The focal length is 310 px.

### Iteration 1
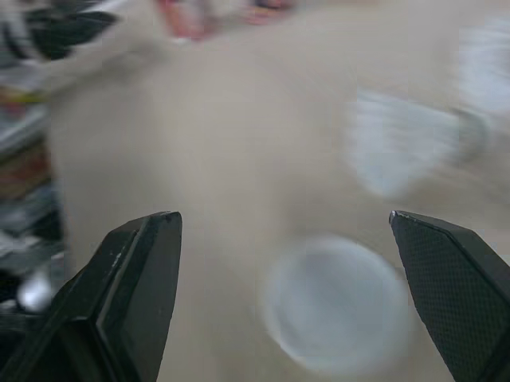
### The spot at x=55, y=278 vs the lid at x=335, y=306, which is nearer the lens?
the lid at x=335, y=306

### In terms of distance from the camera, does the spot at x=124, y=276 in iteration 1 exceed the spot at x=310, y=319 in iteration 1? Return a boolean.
false


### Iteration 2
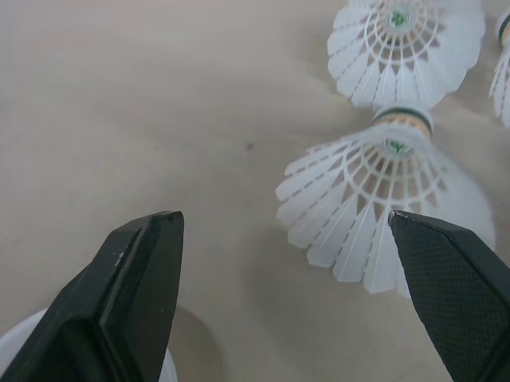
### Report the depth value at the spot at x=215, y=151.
around 6.7 inches

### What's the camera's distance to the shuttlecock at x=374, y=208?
around 5.7 inches


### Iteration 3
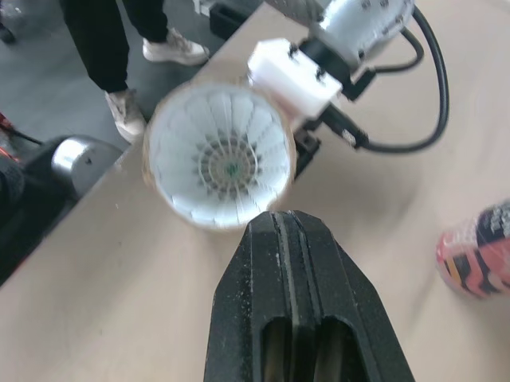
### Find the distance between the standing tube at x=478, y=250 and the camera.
around 8.6 inches

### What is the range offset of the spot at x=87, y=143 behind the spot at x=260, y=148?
around 8.6 inches

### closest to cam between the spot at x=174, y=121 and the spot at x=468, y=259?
the spot at x=174, y=121

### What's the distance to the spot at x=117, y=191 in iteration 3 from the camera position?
around 10.9 inches

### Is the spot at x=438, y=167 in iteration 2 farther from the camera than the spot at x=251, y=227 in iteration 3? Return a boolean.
true

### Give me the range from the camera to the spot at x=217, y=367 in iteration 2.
around 4.4 inches

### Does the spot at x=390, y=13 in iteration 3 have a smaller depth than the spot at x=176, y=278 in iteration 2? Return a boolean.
false

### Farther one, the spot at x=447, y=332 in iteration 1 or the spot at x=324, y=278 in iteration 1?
the spot at x=324, y=278 in iteration 1

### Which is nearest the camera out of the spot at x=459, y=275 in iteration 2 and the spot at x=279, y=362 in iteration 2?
the spot at x=459, y=275 in iteration 2

